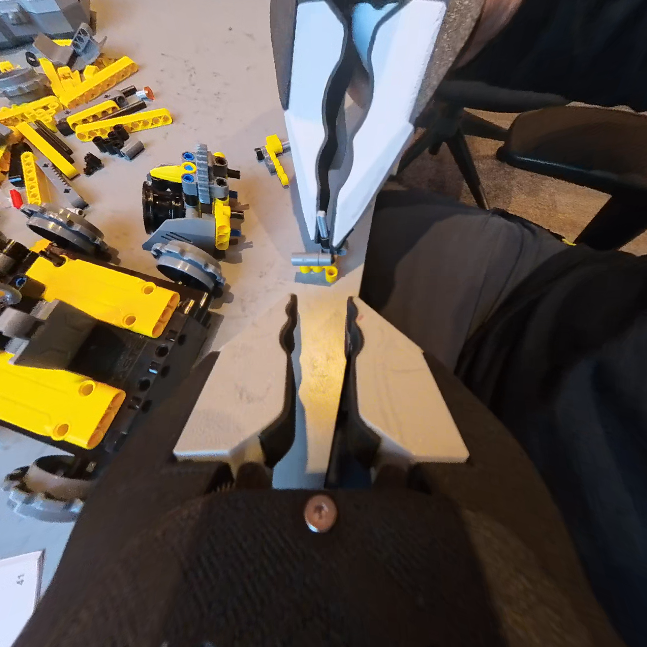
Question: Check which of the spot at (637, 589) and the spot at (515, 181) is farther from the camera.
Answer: The spot at (515, 181) is more distant.

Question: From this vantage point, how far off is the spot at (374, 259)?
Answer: Close to 282 millimeters.

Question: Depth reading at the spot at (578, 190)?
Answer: Looks like 1051 millimeters.

